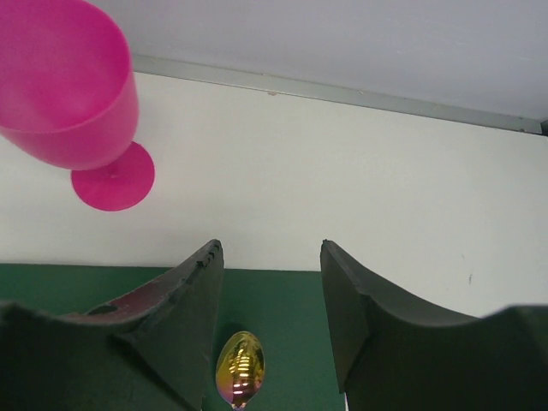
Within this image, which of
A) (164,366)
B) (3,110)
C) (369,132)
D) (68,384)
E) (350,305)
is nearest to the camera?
(68,384)

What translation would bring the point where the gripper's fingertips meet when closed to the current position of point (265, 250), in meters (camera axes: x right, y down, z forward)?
(-0.008, 0.025, 0.184)

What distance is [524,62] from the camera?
0.361 m

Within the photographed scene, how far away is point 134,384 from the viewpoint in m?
0.061

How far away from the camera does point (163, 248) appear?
1.019 feet

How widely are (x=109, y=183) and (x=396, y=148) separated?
1.052ft

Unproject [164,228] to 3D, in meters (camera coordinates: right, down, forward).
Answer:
(-0.105, 0.019, 0.316)

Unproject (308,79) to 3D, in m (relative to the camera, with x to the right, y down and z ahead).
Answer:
(0.040, -0.155, 0.401)

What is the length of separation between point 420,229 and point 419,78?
0.181 meters

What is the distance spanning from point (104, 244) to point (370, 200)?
0.904 ft

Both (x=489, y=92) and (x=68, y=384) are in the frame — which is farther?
(x=489, y=92)

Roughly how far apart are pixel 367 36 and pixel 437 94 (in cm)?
14.9

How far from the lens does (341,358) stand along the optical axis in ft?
0.348

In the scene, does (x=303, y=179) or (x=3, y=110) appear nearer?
(x=3, y=110)

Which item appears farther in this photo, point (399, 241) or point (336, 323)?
point (399, 241)

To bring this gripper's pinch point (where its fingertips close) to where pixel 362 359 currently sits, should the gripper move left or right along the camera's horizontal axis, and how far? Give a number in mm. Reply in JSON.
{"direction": "right", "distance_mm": 23}

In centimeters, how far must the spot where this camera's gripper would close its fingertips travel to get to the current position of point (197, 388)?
6.6

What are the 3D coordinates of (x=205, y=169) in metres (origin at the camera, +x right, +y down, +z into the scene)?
(-0.072, -0.039, 0.341)

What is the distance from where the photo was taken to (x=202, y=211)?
0.329 m

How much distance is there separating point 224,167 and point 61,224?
15.9cm

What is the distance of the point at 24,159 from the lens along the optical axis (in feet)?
0.992

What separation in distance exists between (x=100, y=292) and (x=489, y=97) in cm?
49.9

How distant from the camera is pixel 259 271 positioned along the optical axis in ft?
1.068

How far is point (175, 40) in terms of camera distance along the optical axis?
1.141 ft

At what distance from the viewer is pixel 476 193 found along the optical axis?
1.365 ft

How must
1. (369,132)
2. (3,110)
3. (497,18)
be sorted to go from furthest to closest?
(369,132) → (497,18) → (3,110)

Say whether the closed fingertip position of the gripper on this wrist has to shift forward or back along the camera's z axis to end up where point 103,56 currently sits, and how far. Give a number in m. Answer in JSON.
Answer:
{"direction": "forward", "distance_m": 0.042}
